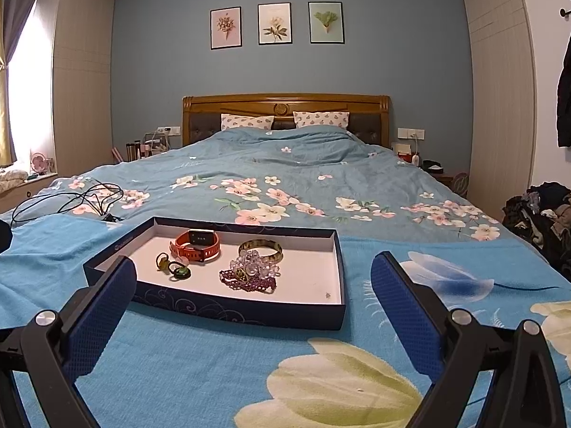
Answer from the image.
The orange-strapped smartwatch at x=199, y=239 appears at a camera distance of 17 inches.
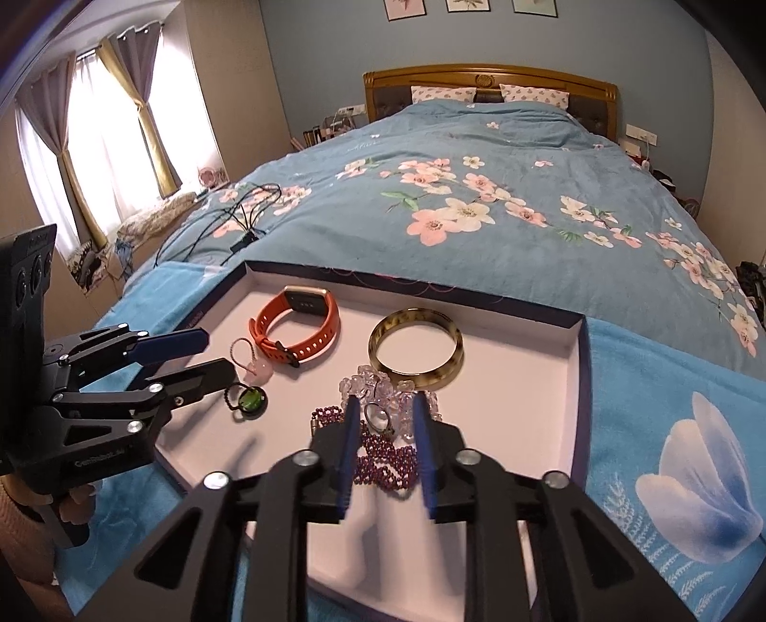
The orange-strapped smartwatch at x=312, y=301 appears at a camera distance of 9 inches.
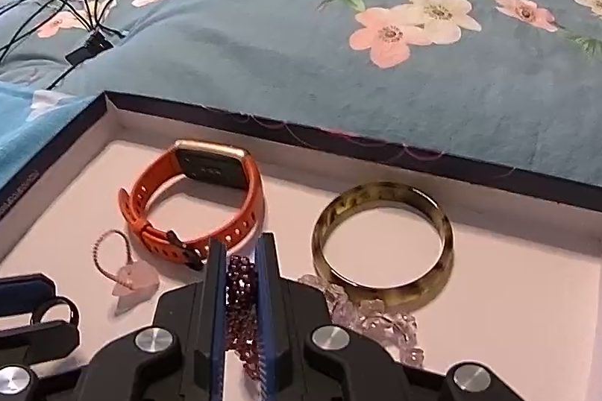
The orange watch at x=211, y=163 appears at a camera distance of 9 inches.
